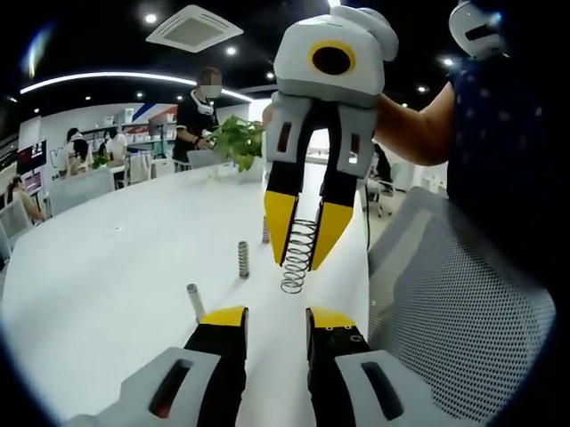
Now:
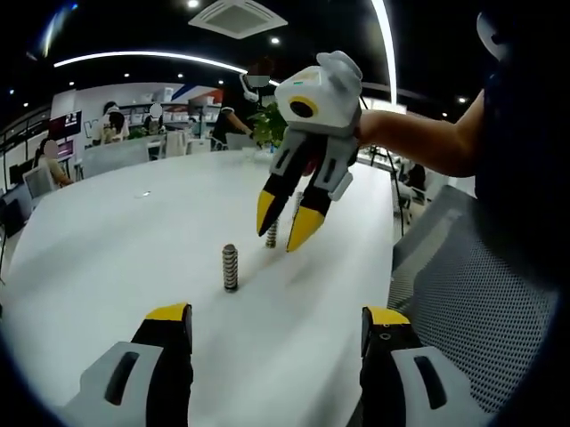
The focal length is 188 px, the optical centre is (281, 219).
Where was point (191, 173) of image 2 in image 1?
[156, 201]
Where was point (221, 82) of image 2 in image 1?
[180, 98]
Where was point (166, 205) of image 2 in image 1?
[135, 241]
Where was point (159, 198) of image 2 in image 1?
[128, 234]
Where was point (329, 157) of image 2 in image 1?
moved
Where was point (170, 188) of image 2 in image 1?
[137, 220]
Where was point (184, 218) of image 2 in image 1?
[155, 255]
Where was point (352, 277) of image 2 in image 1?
[330, 296]
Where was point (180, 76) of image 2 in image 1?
[139, 95]
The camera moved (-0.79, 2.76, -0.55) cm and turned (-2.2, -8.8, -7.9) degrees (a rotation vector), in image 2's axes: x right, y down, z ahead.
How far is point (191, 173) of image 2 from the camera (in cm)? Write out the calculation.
In image 1: (156, 201)
Lens distortion: too large to triangulate
Depth by eye ≈ 64.0 cm
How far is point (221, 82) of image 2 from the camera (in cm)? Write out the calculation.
In image 1: (180, 98)
Lens distortion: too large to triangulate
Depth by eye ≈ 386.9 cm
